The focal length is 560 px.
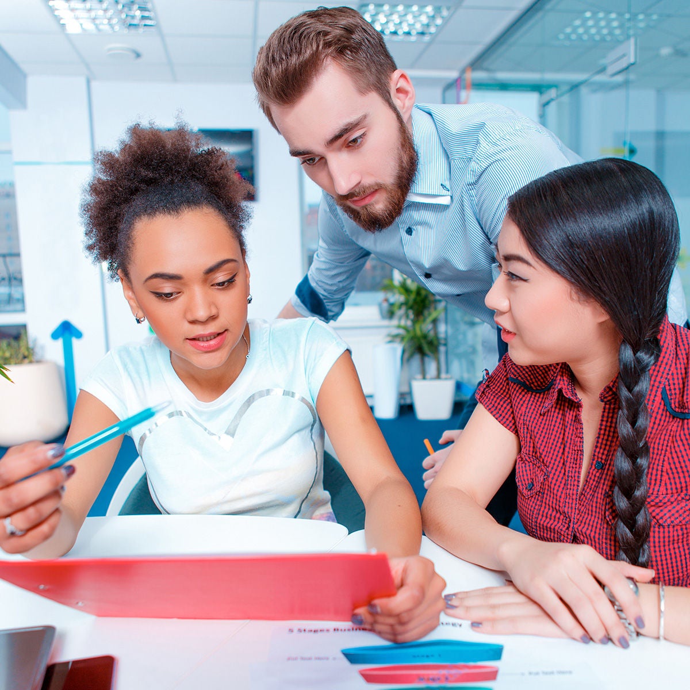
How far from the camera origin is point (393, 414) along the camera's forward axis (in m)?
5.25

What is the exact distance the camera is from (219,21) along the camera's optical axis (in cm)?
405

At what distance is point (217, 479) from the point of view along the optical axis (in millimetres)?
1239

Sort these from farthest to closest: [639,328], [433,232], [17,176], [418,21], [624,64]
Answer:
[17,176]
[418,21]
[624,64]
[433,232]
[639,328]

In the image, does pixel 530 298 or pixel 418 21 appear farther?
pixel 418 21

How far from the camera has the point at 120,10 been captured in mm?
3918

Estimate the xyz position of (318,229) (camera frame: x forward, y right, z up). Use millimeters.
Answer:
(2127, -100, 439)

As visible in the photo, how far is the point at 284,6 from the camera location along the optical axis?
389 centimetres

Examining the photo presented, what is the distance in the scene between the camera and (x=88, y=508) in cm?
112

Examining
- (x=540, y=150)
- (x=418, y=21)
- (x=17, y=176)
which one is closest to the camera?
(x=540, y=150)

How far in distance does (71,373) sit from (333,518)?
4.76m

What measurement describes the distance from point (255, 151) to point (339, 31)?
4205 millimetres

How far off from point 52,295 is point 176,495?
4796mm

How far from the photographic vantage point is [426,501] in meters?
1.05

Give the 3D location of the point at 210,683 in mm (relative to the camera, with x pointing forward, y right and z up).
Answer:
(614, -148, -373)

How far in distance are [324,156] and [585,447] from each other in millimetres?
917

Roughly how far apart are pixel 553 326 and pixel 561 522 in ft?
1.21

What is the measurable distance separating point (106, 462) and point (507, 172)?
3.62ft

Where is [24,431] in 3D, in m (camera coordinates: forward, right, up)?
(4.45, -2.56, -0.69)

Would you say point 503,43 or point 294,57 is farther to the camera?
point 503,43

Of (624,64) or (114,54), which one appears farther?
(114,54)

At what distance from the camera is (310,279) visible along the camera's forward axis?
2.18 m

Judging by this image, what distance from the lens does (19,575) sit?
0.68 m
